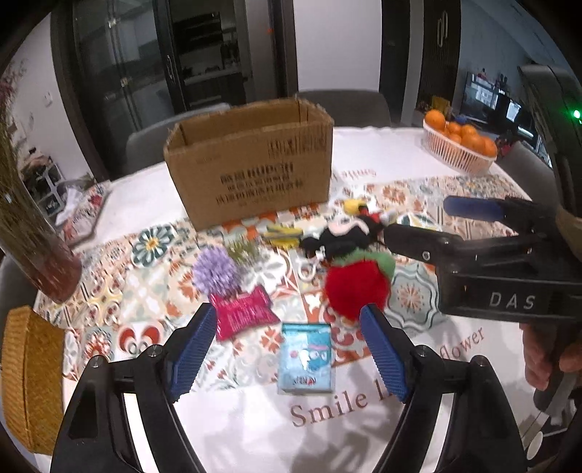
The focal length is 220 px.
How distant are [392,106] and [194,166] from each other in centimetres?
319.1

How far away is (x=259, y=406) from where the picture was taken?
0.621 ft

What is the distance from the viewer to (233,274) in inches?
9.98

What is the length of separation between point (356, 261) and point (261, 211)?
0.607 ft

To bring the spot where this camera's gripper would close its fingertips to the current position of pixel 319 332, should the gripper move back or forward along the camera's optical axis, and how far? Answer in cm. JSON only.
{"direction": "forward", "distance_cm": 8.5}

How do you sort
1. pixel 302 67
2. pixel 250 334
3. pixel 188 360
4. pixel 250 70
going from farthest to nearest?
pixel 250 70 → pixel 302 67 → pixel 250 334 → pixel 188 360

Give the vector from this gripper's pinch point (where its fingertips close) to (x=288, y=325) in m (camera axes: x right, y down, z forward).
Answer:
(0.000, 0.046, 0.093)

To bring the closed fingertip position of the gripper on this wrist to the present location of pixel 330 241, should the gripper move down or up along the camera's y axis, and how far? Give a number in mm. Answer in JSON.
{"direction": "up", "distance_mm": 41}

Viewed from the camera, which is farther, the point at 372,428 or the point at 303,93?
the point at 303,93

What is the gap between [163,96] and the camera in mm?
1039

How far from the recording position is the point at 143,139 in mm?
511

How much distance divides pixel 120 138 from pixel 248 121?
4.842 feet

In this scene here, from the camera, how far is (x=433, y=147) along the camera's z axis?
19.39 inches

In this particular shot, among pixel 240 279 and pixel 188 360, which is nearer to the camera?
pixel 188 360

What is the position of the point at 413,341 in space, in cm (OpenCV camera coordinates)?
(14.9, 11.2, 22.0)

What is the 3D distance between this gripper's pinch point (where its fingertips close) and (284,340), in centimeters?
10.0

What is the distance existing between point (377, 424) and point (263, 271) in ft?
0.779

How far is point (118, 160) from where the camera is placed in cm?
124.1

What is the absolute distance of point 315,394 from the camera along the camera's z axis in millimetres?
195

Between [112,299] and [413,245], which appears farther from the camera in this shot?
[112,299]

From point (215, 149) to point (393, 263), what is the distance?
25.0cm

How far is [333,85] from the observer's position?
1147mm

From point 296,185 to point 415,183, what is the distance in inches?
11.04

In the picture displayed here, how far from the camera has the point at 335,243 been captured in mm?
249

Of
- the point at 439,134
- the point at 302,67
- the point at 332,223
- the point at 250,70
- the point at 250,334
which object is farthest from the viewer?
the point at 250,70

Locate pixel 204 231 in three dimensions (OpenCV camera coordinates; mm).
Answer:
(-140, -26, 354)

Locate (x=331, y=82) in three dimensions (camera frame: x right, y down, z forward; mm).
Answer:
(273, -1053, 1130)
